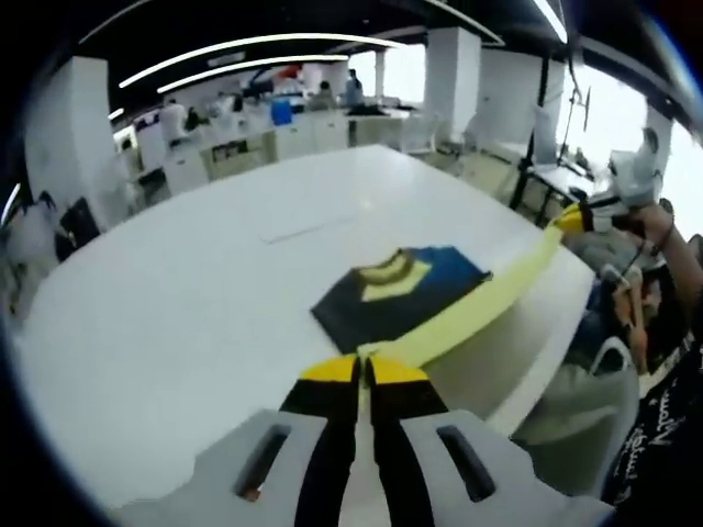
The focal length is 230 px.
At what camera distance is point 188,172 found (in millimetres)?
1684

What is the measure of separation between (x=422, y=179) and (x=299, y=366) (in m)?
0.74

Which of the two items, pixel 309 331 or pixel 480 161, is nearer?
pixel 309 331

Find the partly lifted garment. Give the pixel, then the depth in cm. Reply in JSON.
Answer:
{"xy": [401, 288], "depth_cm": 41.7}

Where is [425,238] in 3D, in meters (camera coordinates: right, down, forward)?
(0.152, -0.049, 0.529)

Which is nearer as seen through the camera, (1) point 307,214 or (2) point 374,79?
(1) point 307,214

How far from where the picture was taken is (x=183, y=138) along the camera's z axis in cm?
266.6

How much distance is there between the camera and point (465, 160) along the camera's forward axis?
3.26 metres

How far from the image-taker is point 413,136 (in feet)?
7.64

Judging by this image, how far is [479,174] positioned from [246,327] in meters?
3.71

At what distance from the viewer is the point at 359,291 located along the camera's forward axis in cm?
41.2

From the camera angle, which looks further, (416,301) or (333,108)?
(333,108)

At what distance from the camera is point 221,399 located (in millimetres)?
253

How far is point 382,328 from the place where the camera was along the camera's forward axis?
0.35 m

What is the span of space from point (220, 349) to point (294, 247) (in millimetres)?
272

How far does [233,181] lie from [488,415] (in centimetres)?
106.6

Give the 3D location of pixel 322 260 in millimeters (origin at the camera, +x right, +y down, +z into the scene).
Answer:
(-78, 2, 474)

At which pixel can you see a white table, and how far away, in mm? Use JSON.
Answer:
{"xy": [165, 318], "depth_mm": 349}

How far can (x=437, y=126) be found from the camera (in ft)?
7.46
